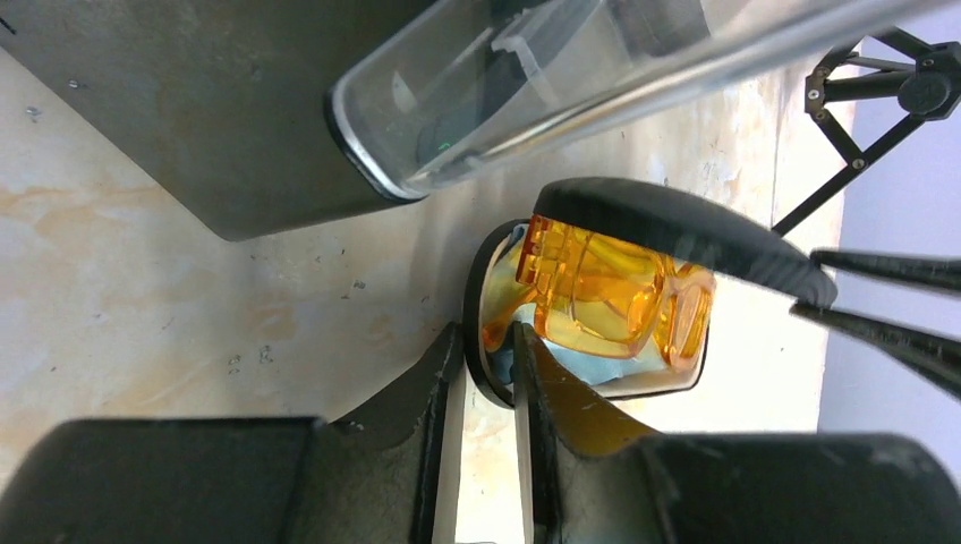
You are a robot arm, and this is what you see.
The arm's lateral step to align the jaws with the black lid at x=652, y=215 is 3.8 cm right.
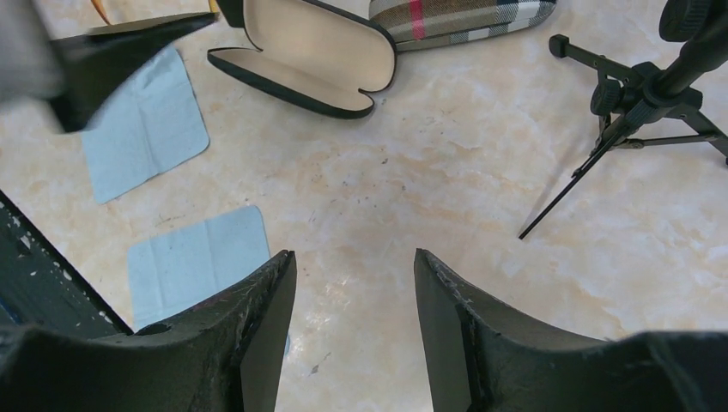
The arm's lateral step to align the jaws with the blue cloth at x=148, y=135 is 21.6 cm left.
